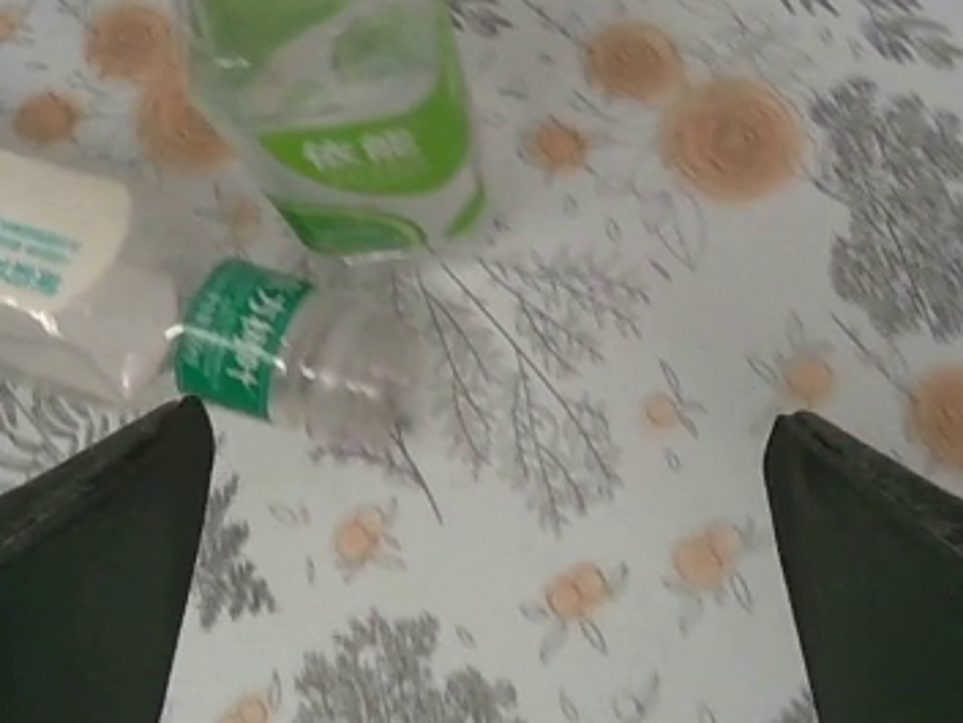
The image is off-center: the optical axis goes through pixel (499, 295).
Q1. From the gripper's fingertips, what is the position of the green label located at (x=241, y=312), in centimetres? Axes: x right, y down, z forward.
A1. (-6.6, -1.5, 13.1)

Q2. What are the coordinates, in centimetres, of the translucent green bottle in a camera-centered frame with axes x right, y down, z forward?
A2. (-3.6, -4.7, 22.2)

